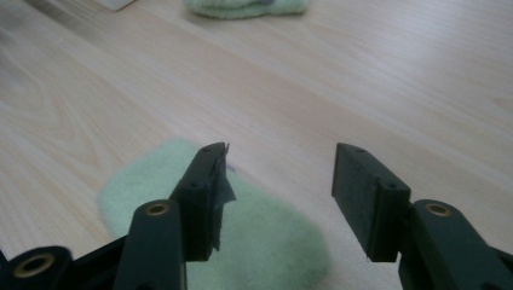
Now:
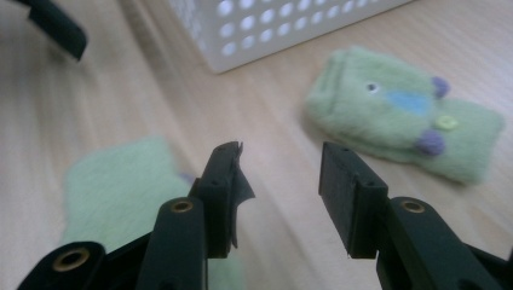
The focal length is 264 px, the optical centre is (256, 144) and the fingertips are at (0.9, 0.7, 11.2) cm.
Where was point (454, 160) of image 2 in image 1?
[282, 3]
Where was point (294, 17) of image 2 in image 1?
out of view
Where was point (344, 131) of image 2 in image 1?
[209, 4]
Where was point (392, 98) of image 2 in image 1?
out of view
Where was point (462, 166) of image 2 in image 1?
[289, 5]
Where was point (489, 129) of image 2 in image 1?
out of view
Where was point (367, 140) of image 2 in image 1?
[228, 5]
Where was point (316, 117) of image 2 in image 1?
[191, 5]
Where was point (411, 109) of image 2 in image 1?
out of view
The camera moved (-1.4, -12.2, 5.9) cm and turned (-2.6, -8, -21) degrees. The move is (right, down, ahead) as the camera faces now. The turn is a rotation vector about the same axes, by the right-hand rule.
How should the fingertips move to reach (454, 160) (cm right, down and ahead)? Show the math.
Match in image 1: (282, 3)
Lens distortion: small
With the camera's turn undone = (282, 3) rotated by (2.6, 8, 21) degrees = (375, 9)
Parallax in y = 9 - 160 = -151 px
Pixels from centre = 9 - 144 = -135 px
Depth = (focal length * move down - pixels from centre * move ahead) / parallax = (264 * (-12.2) - (-135) * 5.9) / (-151) = (-3220.8 - (-796.5)) / (-151) = -2424.3 / (-151) = 16.1 cm
Right of the camera ~ 12.3 cm
Down from the camera ~ 0.9 cm
Offset = (right, down, depth) - fingertips = (12.3, 0.9, 16.1) - (0.9, 0.7, 11.2) = (11.4, 0.2, 4.9) cm
Between the fingers? no
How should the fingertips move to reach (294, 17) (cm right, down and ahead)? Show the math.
Match in image 1: out of view, so can't triangulate
Estimated depth ~ 18.9 cm
Right of the camera = (x - centre x) * depth / focal length = (294 - 256) * 18.9 / 264 = 2.7 cm
Down from the camera = (y - centre y) * depth / focal length = (17 - 144) * 18.9 / 264 = -9.1 cm
Offset = (right, down, depth) - fingertips = (2.7, -9.1, 18.9) - (0.9, 0.7, 11.2) = (1.8, -9.8, 7.7) cm
Between the fingers? no
